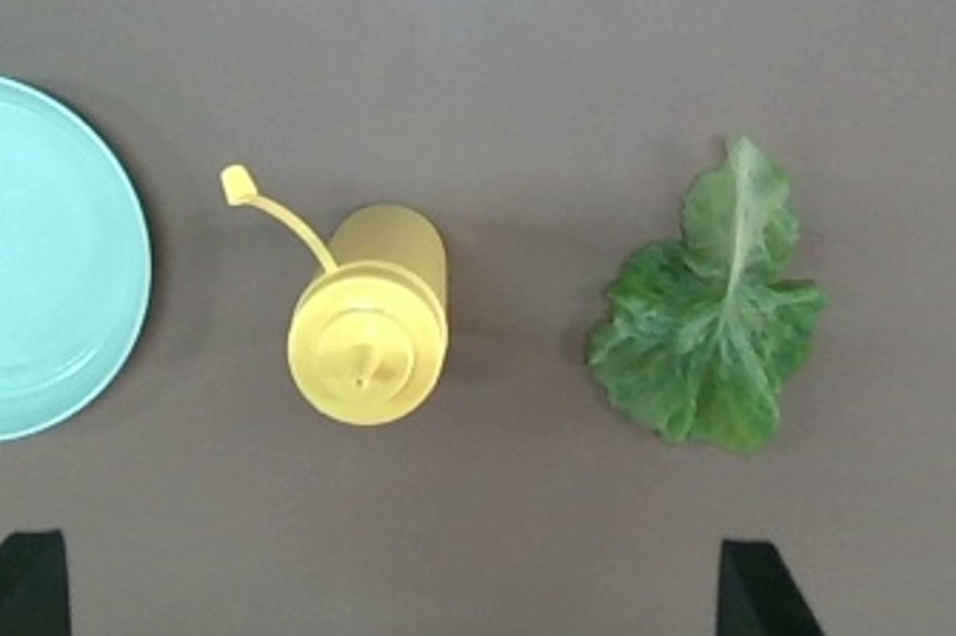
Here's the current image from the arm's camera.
Which side of the frame, right or left, would you cut away to lose the yellow squeeze bottle near (366,337) while keeping the leaf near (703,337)? left
Which side of the leaf is the midpoint between the leaf and the yellow squeeze bottle near (366,337), right or left? left
